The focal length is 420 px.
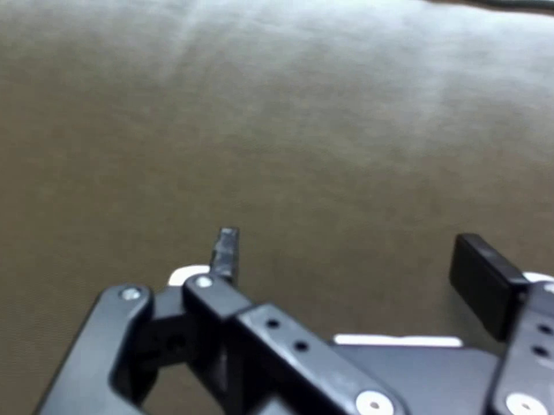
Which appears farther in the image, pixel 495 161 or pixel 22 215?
pixel 22 215

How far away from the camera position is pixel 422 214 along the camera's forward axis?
199mm

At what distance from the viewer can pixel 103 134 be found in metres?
0.252

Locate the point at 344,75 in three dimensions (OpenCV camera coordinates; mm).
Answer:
(35, -69, 223)

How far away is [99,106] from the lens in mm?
255

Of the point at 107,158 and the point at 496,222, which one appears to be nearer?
the point at 496,222

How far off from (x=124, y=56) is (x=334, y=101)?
5.25 inches

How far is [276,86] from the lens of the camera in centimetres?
22.9

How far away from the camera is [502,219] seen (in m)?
0.190

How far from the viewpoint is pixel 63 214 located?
259mm

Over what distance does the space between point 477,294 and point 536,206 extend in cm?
6.1

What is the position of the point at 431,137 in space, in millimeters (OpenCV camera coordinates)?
(73, -33, 205)

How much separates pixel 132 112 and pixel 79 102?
0.041m

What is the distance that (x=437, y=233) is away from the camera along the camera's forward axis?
0.642 ft

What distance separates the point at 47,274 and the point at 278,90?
18.5 cm

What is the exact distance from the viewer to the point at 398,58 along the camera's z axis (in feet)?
0.724

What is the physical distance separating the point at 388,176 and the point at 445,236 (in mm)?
37

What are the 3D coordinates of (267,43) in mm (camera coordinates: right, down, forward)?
(-5, -92, 237)

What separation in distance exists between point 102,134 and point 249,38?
0.342 ft

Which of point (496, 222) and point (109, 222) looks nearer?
point (496, 222)

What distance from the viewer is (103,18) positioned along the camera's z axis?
0.268 m
